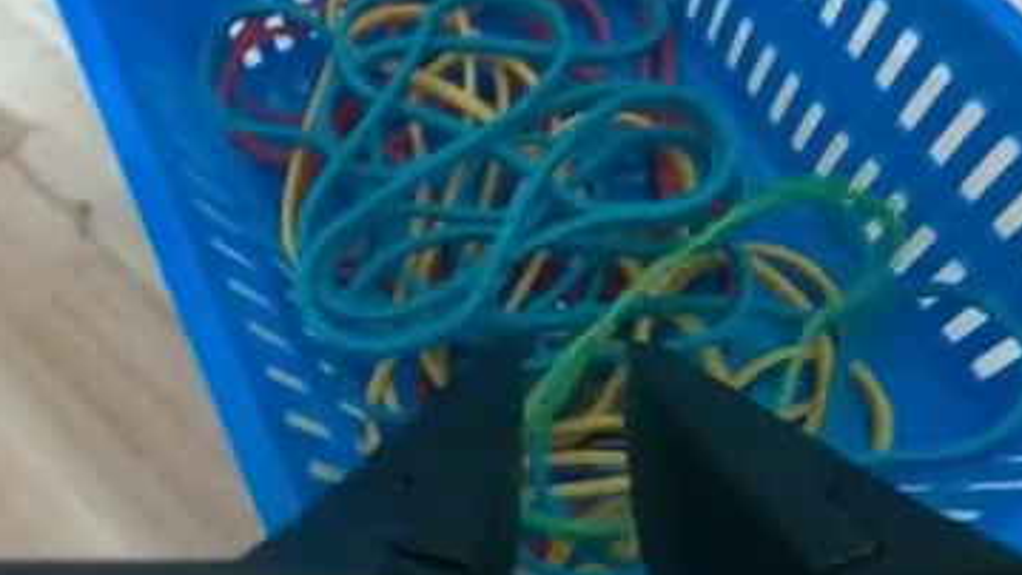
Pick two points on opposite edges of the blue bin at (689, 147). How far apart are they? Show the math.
Actual size: about 11.5 cm
Opposite edges: (202, 368), (1008, 3)
Size in the image = sqrt((1008 - 202)^2 + (368 - 3)^2) = 885 px
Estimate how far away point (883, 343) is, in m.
0.155
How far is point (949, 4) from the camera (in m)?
0.127
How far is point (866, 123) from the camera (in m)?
0.151
